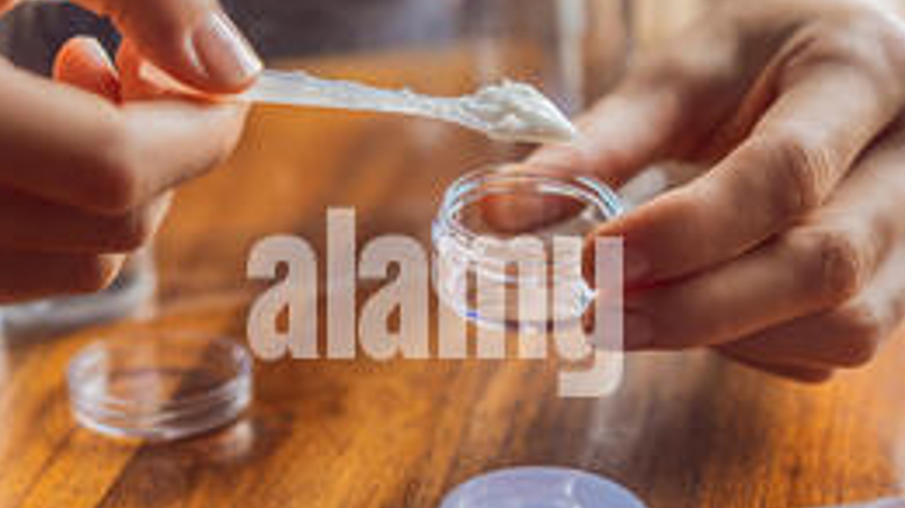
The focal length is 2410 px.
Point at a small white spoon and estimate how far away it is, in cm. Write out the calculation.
Position in the image: (464, 113)
Edge pixels: (144, 74), (576, 127)
Apparent size = sqrt((576 - 144)^2 + (127 - 74)^2) = 435 px
Real size ≈ 7.4 cm
Distance = focal length * real size / apparent size = 2410 * 7.4 / 435 = 41.0 cm
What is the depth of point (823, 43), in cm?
43.9
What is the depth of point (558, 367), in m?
0.466
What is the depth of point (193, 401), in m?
0.446
